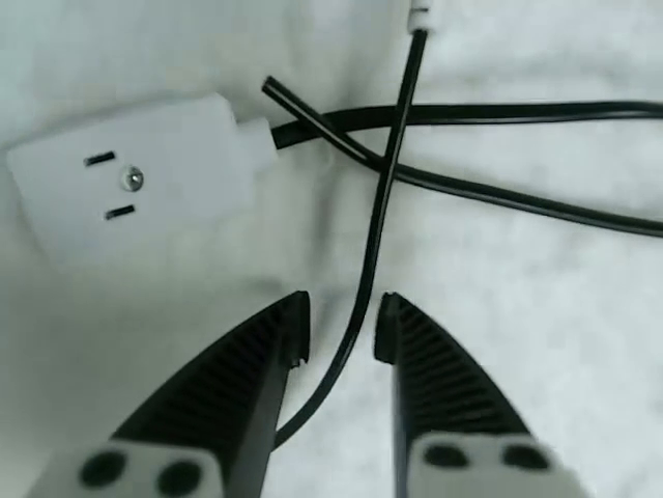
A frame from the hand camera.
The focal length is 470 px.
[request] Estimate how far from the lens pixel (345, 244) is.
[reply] 12.9 centimeters, roughly.
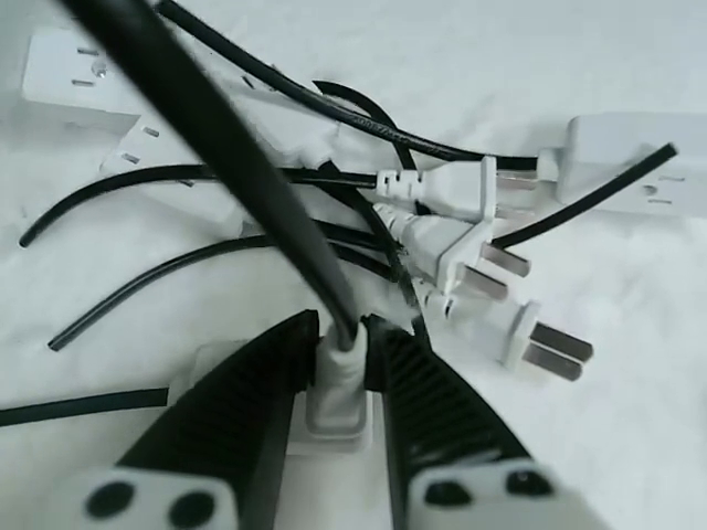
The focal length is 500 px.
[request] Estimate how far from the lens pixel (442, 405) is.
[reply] 10.0 centimeters, roughly.
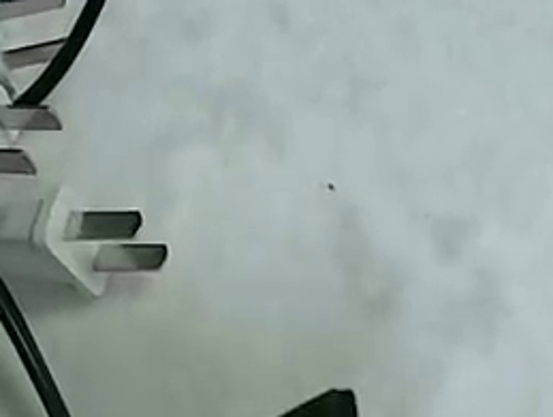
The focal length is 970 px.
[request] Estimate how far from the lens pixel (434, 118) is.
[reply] 21.4 centimeters, roughly.
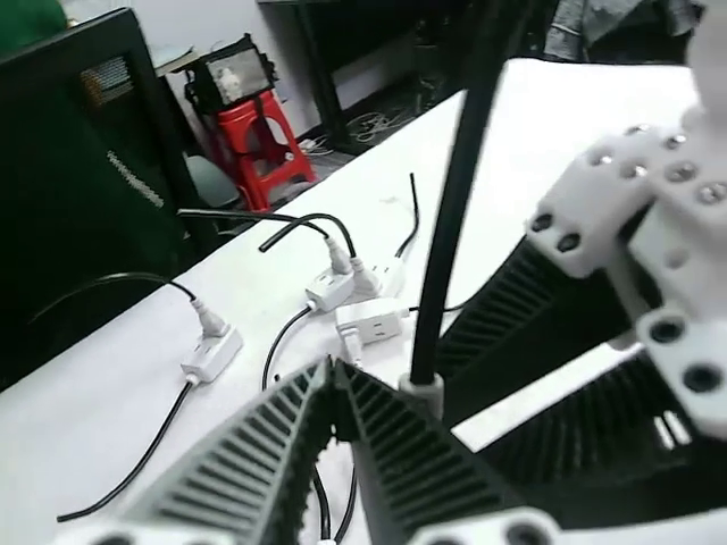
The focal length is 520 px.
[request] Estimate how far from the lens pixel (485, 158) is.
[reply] 48.6 centimeters, roughly.
